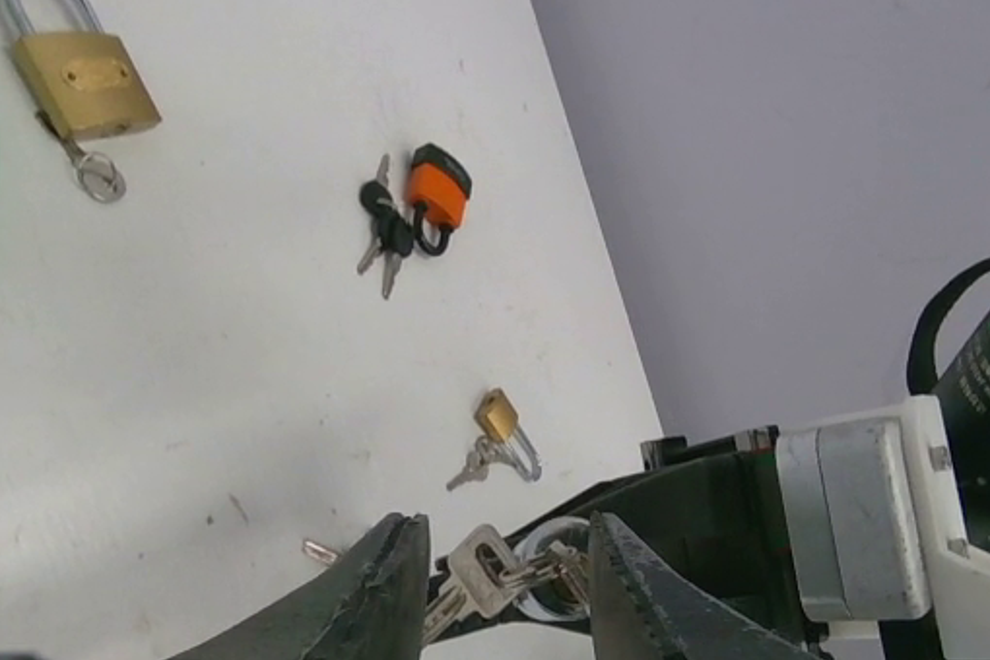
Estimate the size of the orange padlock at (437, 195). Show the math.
Real size ≈ 7.1 cm
Opposite edges: (428, 253), (445, 151)
Size in pixels = √((445 - 428)² + (253 - 151)²) = 103 px
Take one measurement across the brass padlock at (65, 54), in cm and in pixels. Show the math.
Real size ≈ 4.1 cm
Opposite edges: (23, 79), (104, 33)
Size in pixels = √((104 - 23)² + (79 - 33)²) = 93 px
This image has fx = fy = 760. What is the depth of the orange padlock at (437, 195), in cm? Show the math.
Depth = focal length · real size / size in pixels = 760 · 7.1 / 103 = 52.4 cm
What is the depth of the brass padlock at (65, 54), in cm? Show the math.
Depth = focal length · real size / size in pixels = 760 · 4.1 / 93 = 33.5 cm
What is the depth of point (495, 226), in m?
0.586
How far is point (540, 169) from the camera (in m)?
0.666
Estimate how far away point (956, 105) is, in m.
0.610
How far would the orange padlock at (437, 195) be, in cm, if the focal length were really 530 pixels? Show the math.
Depth = focal length · real size / size in pixels = 530 · 7.1 / 103 = 36.5 cm
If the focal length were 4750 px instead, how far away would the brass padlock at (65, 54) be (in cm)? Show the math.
Depth = focal length · real size / size in pixels = 4750 · 4.1 / 93 = 209.4 cm
